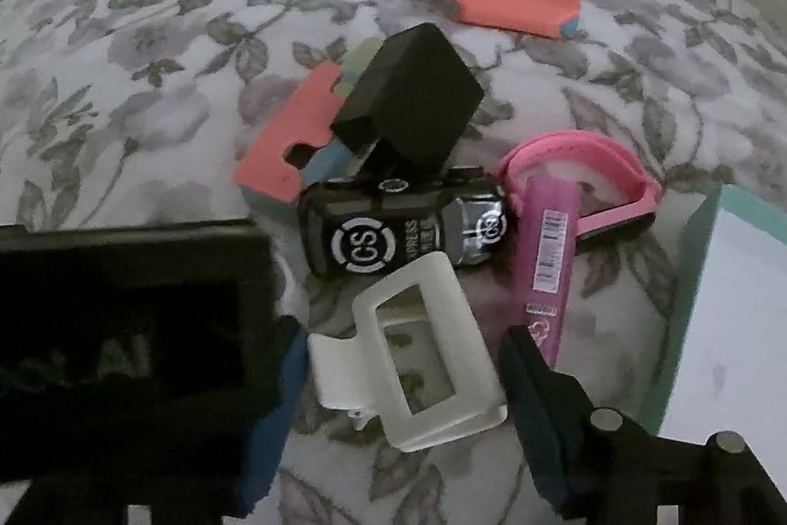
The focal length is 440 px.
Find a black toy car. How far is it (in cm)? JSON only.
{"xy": [405, 229], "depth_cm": 13.5}
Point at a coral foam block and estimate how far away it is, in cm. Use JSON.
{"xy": [292, 135], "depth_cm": 16.8}
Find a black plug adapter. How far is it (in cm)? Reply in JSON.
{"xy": [411, 102], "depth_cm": 15.4}
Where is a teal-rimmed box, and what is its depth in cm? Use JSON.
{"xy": [700, 256], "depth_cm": 12.9}
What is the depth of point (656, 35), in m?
0.225
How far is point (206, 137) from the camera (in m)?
0.195
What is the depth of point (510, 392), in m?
0.102
